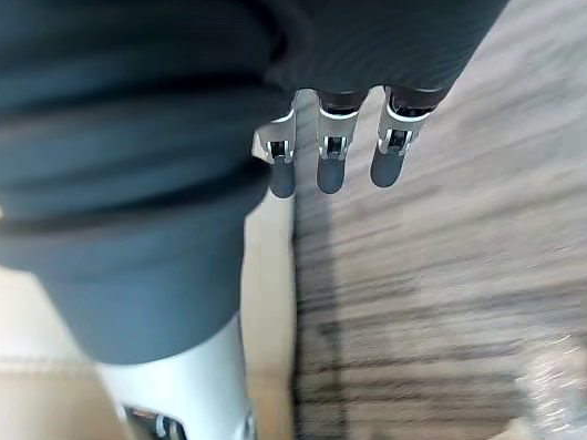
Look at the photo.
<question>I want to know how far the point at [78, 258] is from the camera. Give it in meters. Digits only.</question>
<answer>0.054</answer>
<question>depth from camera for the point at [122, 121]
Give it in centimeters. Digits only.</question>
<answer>4.7</answer>
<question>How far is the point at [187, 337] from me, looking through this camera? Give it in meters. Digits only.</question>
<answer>0.068</answer>
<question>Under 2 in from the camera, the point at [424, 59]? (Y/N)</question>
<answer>N</answer>
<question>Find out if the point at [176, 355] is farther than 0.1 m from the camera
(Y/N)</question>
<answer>N</answer>
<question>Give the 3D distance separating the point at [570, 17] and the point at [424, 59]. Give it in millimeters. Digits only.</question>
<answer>509</answer>
